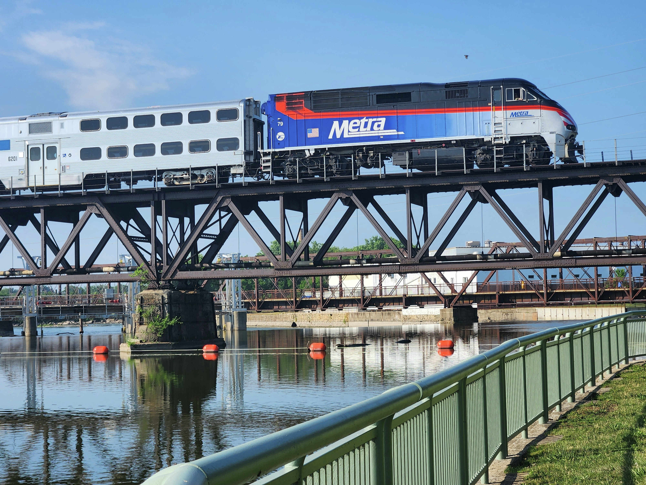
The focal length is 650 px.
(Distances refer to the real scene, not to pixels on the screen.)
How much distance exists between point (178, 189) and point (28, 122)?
11699 mm

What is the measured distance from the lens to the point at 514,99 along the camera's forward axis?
1377 inches

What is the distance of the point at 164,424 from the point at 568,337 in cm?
1114

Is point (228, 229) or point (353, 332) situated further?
point (353, 332)

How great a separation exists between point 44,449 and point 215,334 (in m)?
25.9

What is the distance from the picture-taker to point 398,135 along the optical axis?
3575 centimetres

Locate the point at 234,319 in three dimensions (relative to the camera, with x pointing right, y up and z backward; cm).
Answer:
(-952, -821, -6994)

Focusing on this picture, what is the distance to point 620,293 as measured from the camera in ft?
240

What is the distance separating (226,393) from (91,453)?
29.0ft

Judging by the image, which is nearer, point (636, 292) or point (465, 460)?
point (465, 460)

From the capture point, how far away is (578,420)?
39.5ft

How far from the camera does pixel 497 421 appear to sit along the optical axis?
938 centimetres

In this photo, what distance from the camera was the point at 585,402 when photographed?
14023mm

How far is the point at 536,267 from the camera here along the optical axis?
108ft

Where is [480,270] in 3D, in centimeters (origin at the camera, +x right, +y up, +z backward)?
(825, -147, -3406)

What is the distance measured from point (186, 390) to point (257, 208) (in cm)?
1465

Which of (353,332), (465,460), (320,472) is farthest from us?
(353,332)

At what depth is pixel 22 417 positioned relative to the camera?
20.2 m

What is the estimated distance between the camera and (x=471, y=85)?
1422 inches

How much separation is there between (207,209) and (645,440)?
28.7 metres

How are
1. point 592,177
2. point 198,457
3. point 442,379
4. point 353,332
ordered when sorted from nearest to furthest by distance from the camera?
1. point 442,379
2. point 198,457
3. point 592,177
4. point 353,332

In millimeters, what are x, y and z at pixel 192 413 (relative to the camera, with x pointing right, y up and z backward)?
(-3981, -5201, -19828)

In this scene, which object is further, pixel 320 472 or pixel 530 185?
pixel 530 185
